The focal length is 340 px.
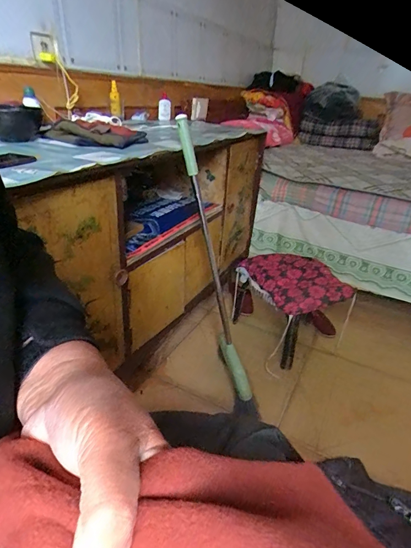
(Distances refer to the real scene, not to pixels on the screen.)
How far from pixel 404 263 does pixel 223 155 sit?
871mm

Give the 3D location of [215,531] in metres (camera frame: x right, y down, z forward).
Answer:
(0.004, 0.113, 0.148)

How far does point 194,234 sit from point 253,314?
23.69 inches

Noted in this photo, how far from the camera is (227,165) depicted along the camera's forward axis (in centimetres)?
137.2

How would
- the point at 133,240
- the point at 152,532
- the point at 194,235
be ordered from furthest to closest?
the point at 194,235 → the point at 133,240 → the point at 152,532

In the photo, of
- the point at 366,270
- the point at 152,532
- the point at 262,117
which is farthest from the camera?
the point at 262,117

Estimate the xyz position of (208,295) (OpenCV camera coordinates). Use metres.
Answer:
(0.015, 0.111, 1.715)

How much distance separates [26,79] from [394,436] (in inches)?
66.12

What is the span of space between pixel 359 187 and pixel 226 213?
0.556 metres

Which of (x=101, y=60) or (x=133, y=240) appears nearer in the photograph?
(x=133, y=240)

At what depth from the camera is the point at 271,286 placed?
124.4 cm

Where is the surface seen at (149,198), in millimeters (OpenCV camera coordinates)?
(-234, -312, 1399)

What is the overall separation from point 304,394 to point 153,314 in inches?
25.88

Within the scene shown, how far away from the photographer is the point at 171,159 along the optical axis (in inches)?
54.69

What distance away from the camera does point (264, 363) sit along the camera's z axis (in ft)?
4.380

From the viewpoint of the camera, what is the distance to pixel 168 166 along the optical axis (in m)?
1.413

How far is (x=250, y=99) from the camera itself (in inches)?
84.97

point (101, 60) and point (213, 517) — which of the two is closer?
point (213, 517)

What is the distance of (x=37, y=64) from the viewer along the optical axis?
1064 mm

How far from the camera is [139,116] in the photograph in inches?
58.27

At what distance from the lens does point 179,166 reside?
4.507ft

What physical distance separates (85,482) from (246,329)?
144.4cm

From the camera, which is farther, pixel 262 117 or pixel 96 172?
pixel 262 117
